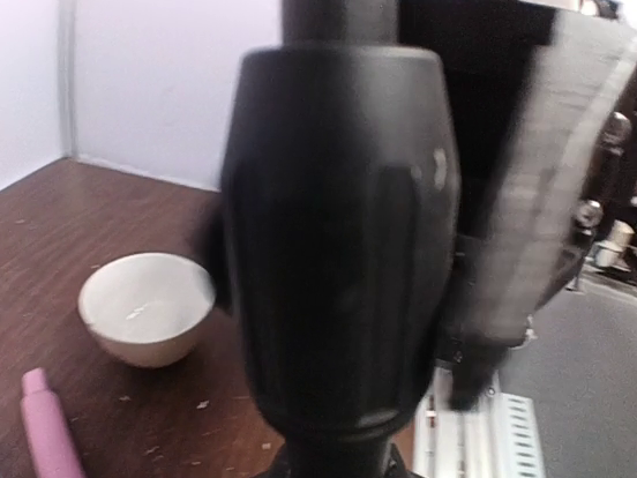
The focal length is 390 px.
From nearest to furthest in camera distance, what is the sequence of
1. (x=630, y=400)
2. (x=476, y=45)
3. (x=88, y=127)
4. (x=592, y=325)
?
(x=476, y=45) < (x=630, y=400) < (x=592, y=325) < (x=88, y=127)

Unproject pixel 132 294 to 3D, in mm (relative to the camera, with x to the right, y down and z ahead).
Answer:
(-179, 52, 341)

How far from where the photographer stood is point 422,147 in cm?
4.6

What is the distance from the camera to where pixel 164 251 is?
1.520ft

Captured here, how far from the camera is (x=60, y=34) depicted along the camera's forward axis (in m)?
0.575

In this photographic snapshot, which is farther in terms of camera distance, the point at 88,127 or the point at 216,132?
the point at 88,127

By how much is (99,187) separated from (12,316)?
0.310m

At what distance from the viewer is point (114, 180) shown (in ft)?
1.981

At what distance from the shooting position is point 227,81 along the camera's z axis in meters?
0.600

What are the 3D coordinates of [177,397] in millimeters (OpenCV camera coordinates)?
(-120, 132, 294)

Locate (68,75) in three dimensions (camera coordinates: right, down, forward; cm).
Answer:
(-49.8, -33.1, 62.3)

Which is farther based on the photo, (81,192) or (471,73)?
(81,192)

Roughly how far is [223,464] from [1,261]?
1.251 feet

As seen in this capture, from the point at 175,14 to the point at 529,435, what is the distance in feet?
2.520

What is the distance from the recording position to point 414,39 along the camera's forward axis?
8.9 centimetres

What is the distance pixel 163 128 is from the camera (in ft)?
2.168

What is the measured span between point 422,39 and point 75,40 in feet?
2.624

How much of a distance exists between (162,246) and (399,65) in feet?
1.564

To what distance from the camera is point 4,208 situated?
0.476 metres

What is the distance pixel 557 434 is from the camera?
306 millimetres

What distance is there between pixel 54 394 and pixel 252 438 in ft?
0.544

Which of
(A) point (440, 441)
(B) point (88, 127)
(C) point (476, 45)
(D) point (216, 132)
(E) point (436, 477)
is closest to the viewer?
(C) point (476, 45)

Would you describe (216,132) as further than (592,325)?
Yes
